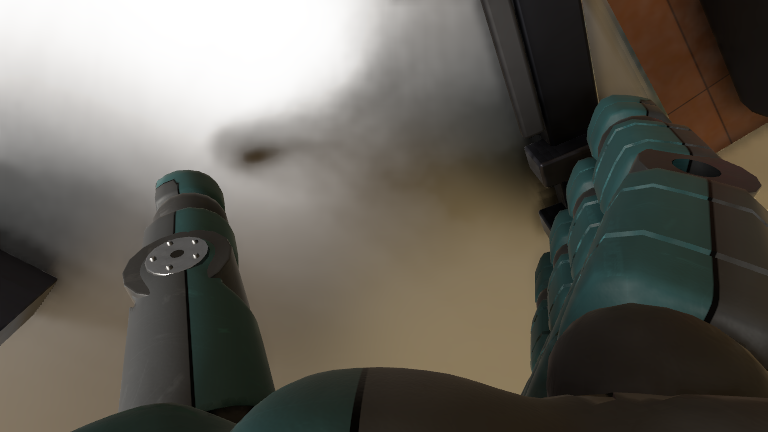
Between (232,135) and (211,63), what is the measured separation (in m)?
0.04

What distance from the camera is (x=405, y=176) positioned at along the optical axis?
214mm

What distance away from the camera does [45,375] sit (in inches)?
13.26

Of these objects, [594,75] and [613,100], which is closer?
[613,100]

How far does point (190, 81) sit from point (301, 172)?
0.07 metres

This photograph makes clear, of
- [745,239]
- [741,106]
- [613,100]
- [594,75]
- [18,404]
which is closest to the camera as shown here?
[745,239]

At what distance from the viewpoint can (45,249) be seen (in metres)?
0.25

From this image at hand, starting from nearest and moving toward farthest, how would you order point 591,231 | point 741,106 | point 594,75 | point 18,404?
point 591,231, point 594,75, point 18,404, point 741,106

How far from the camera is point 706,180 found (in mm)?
77

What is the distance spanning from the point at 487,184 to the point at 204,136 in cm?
17.1

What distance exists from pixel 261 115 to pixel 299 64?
3.6 cm

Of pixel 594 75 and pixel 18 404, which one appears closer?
pixel 594 75

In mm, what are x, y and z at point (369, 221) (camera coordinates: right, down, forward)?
(-10, 4, 233)

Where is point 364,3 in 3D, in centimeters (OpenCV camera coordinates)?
(-0.9, -10.0, 16.4)

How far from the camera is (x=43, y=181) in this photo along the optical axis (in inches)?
8.63

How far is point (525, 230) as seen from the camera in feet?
0.77

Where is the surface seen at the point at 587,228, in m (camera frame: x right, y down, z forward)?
(0.069, 0.004, 0.119)

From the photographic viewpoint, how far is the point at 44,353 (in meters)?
0.32

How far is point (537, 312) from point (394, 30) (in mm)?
152

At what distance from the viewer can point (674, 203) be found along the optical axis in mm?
68

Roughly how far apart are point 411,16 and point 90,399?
0.47 m

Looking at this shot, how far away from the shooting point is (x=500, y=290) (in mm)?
267

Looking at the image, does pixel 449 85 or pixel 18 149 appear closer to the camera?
pixel 449 85
